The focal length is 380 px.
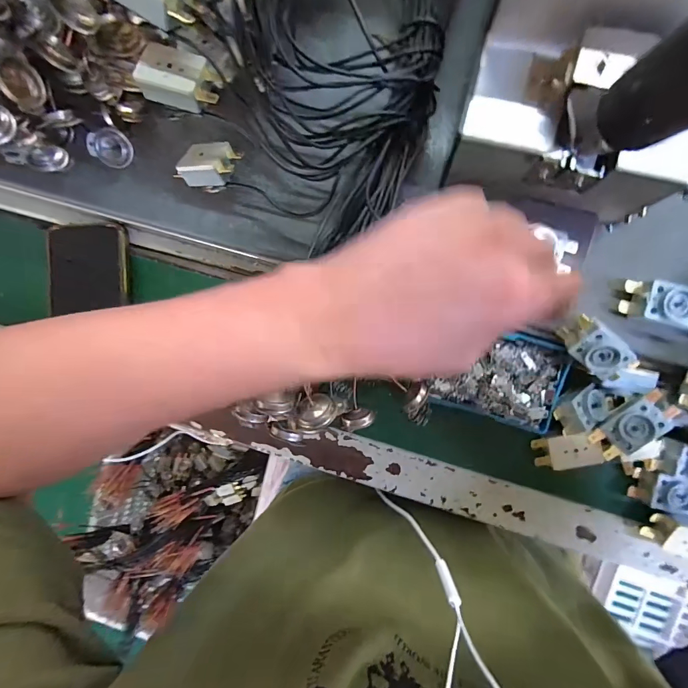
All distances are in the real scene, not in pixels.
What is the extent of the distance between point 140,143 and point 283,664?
14.93 inches

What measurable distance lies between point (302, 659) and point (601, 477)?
0.272 meters

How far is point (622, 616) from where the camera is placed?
1.692 ft

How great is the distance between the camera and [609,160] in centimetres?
20.5

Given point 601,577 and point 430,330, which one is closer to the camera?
point 430,330

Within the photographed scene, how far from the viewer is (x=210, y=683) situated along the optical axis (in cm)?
17.2

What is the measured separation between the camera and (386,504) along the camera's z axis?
340mm

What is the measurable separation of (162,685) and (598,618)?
325 mm

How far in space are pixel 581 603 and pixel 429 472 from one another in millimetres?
168

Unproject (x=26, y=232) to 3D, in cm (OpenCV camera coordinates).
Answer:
(-36.4, -12.8, 43.1)

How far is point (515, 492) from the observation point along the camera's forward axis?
12.60 inches

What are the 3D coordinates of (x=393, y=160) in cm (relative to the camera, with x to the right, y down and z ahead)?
(3.4, -12.7, 26.0)

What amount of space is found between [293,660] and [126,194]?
34.8 cm

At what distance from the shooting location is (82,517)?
746 mm

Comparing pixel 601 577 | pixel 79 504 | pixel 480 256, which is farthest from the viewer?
pixel 79 504

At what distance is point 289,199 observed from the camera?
30.2cm

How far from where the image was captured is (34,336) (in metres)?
0.171

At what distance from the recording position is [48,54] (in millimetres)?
255

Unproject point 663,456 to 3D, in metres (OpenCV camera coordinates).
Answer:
(0.244, 0.086, 0.287)

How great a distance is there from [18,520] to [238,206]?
9.47 inches

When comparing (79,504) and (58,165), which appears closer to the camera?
(58,165)

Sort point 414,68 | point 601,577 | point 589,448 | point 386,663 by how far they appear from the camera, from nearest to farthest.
point 386,663, point 414,68, point 589,448, point 601,577
